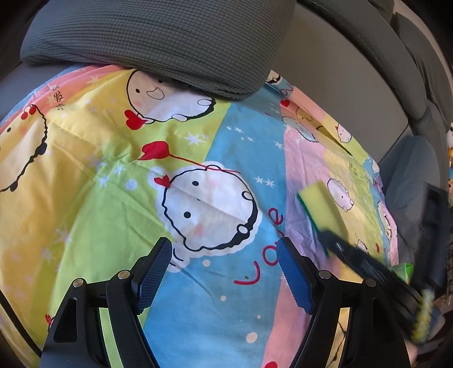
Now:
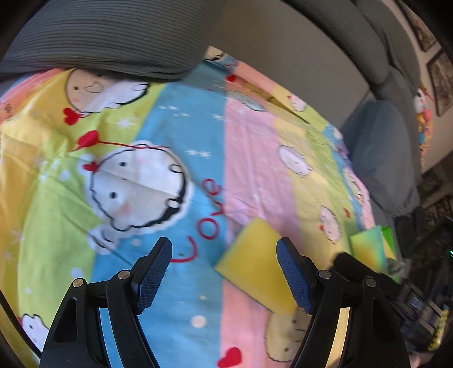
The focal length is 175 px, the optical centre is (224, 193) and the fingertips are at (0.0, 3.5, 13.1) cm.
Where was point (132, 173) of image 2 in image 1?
[206, 194]
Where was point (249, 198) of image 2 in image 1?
[305, 229]
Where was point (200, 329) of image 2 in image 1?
[250, 345]
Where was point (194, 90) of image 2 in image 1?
[255, 114]
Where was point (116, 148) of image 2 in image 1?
[188, 165]
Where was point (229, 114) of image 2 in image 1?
[288, 142]
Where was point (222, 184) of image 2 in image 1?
[284, 214]
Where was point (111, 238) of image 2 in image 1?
[181, 256]
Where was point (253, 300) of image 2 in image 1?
[297, 322]
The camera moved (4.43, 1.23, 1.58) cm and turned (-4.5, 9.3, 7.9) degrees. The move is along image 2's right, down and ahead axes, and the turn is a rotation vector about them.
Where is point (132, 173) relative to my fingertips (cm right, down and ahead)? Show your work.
Same point in image 1: (206, 194)
Lens distortion: too large to triangulate
Estimated depth ≈ 16.0 cm
Right of the camera ≈ -9.4 cm
Down from the camera ≈ -2.1 cm
Offset = (right, down, depth) − fingertips = (-9.4, -2.1, 16.0) − (0.0, 3.5, 13.1) = (-9.4, -5.6, 2.9) cm
Between the fingers? no
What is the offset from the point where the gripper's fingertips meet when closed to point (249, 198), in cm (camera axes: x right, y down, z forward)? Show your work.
Same point in image 1: (305, 229)
Lens distortion: too large to triangulate
Estimated depth ≈ 21.3 cm
Right of the camera = (x − centre x) × depth / focal length = (249 − 224) × 21.3 / 175 = 3.0 cm
Down from the camera = (y − centre y) × depth / focal length = (198 − 193) × 21.3 / 175 = 0.6 cm
Offset = (right, down, depth) − fingertips = (3.0, 0.6, 21.3) − (0.0, 3.5, 13.1) = (3.0, -2.9, 8.2) cm
Between the fingers? no
